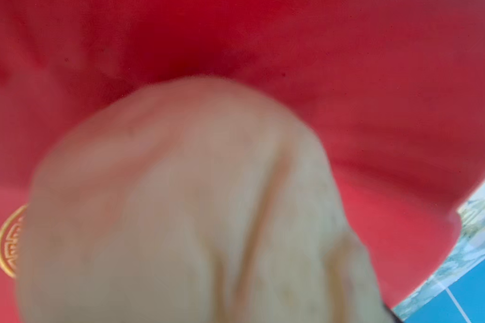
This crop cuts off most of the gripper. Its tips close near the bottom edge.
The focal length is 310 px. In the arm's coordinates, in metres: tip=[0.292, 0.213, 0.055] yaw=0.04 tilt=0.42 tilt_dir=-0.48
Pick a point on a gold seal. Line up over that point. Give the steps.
Gold seal: at (7, 238)
Going straight down, the gripper lands at: (180, 203)
Gap right in the picture ≈ -0.060 m
Gap up in the picture ≈ 0.007 m, after correcting for the viewing angle (in raw pixels, the point is below the landing spot)
Picture right, in the arm's axes = (cos(yaw), sin(yaw)) = (cos(0.04), sin(0.04)) = (0.999, 0.040)
Picture up, in the arm's axes = (-sin(yaw), cos(yaw)) = (-0.040, 0.999)
Move = gap right × picture right + gap up × picture up = -0.060 × (0.999, 0.040) + 0.007 × (-0.040, 0.999) = (-0.060, 0.005) m
Target = tip + move = (0.292, 0.213) + (-0.060, 0.005) = (0.232, 0.218) m
Distance to move = √((-0.060)² + 0.005²) = 0.060 m
Lined up before moving (within 0.02 m)? 0.060 ≥ 0.02, so no
